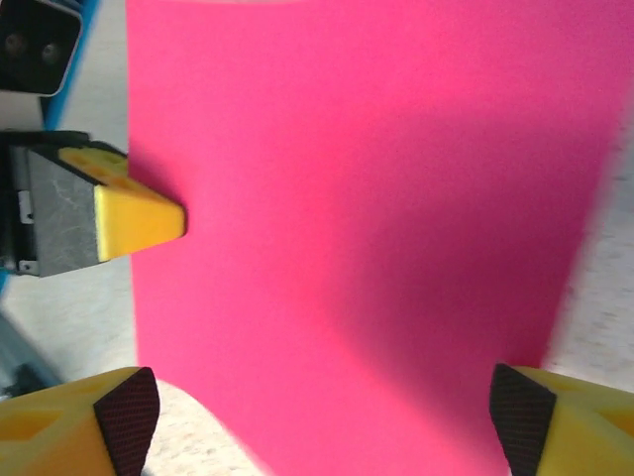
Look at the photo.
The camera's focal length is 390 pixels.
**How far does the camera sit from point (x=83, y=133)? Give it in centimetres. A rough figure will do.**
21

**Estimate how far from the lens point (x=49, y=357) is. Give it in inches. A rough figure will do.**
20

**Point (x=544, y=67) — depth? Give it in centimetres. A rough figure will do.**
10

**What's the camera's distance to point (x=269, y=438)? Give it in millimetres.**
181

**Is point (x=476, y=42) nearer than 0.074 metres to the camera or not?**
no

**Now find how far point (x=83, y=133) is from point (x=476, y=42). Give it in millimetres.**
201

